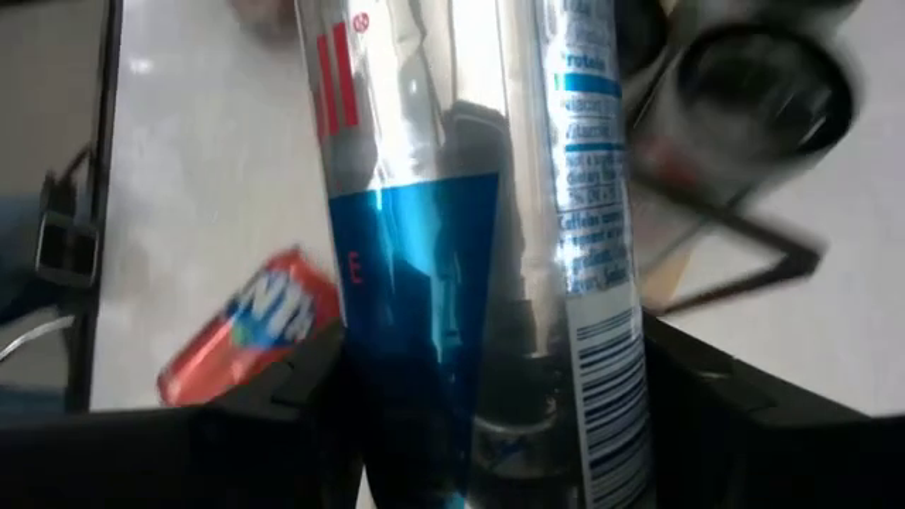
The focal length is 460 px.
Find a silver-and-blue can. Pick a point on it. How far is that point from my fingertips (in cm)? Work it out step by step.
Where the fingertips would meet: at (496, 330), depth: about 10.9 cm
Silver-and-blue can: at (467, 92), depth: about 6.4 cm
Ahead = object depth - fingertip depth = 6.4 - 10.9 = -4.5 cm
Right of the fingertips: about -0.8 cm
Down from the fingertips: about -4.1 cm
Distance = sqrt(ahead^2 + right^2 + down^2) = sqrt((-4.5)^2 + (-0.8)^2 + (-4.1)^2) = 6.1 cm
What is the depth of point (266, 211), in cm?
36.7
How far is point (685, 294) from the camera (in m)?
0.323
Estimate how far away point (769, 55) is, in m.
0.148
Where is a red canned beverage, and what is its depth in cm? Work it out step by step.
Pixel: (284, 304)
Edges: (159, 391), (323, 274)
Size in pixels = sqrt((323 - 159)^2 + (391 - 274)^2) = 201 px
Physical size: about 11.8 cm
Depth = focal length * physical size / size in pixels = 460 * 11.8 / 201 = 27.0 cm
